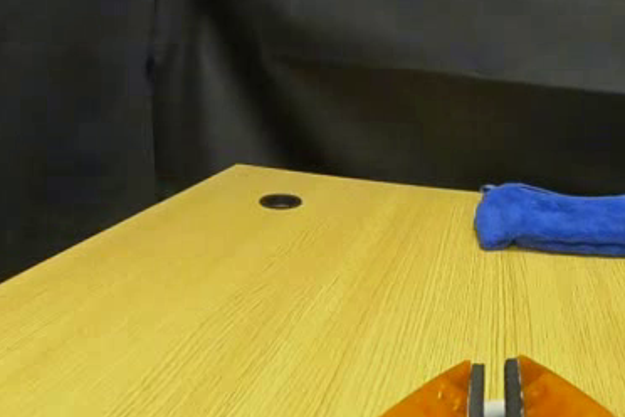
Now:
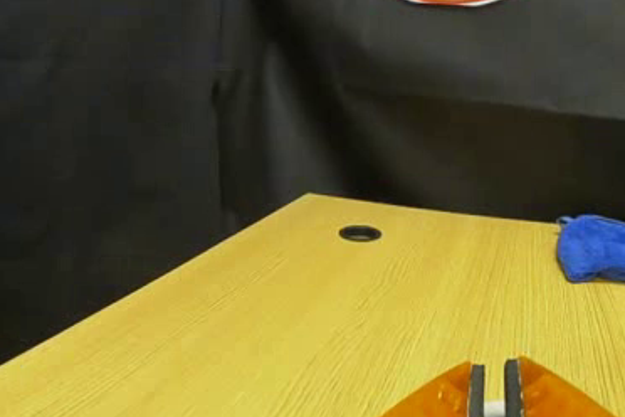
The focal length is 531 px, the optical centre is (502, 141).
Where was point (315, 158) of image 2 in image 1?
[247, 129]
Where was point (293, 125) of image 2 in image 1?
[226, 97]
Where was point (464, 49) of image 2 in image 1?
[389, 17]
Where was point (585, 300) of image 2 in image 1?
[496, 268]
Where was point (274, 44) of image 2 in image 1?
[207, 19]
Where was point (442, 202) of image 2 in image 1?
[367, 170]
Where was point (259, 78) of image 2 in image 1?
[193, 52]
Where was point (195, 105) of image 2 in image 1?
[131, 81]
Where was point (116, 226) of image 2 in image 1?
[57, 202]
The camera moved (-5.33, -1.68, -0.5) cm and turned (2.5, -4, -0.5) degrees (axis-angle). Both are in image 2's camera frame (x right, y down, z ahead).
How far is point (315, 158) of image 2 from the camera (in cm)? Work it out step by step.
Match in image 1: (247, 129)
Lens distortion: too large to triangulate
Depth ≈ 80.7 cm
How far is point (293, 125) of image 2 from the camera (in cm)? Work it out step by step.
Match in image 1: (226, 97)
Lens distortion: too large to triangulate
Depth ≈ 80.7 cm
